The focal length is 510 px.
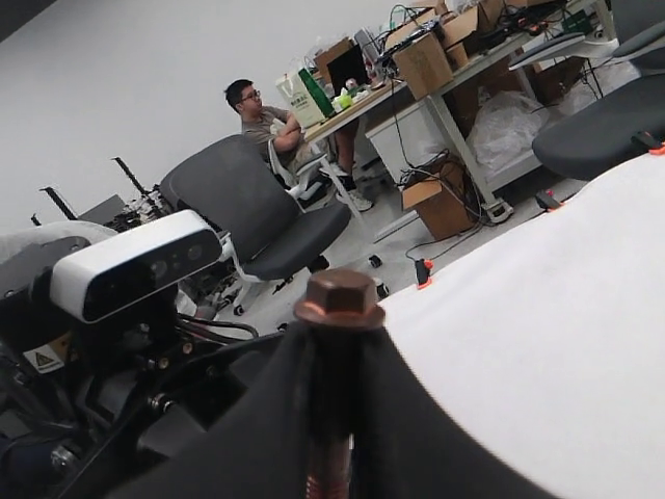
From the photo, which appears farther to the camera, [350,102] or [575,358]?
[350,102]

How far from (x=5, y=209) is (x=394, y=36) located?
318.2 centimetres

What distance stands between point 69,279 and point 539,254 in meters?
0.429

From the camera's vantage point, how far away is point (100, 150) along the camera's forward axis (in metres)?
3.695

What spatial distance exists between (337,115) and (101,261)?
2.461 meters

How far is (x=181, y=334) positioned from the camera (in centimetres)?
21.9

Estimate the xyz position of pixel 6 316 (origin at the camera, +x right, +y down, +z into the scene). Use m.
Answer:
(-0.138, 0.036, 0.212)

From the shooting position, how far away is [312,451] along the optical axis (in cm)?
10.3

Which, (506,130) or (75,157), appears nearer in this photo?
(506,130)

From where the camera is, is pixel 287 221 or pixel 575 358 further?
pixel 287 221

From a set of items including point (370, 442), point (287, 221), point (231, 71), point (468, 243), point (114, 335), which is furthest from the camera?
point (231, 71)

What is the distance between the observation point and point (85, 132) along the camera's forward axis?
12.019 feet

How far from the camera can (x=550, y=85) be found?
2.209m

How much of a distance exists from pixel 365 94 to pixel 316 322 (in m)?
2.551

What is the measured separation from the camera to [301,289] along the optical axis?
8.272 feet

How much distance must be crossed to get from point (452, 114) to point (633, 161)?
1.786 meters

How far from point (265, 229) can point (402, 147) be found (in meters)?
0.767

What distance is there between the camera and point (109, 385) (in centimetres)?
21.8

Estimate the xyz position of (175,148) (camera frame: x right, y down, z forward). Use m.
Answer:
(-1.178, -0.574, 3.655)

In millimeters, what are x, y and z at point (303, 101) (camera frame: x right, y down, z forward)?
(-188, -667, 2673)

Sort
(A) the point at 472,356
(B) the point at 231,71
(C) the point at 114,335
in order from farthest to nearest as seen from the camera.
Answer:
1. (B) the point at 231,71
2. (A) the point at 472,356
3. (C) the point at 114,335

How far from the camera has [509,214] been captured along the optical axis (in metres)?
2.073

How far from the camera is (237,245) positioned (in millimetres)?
2252
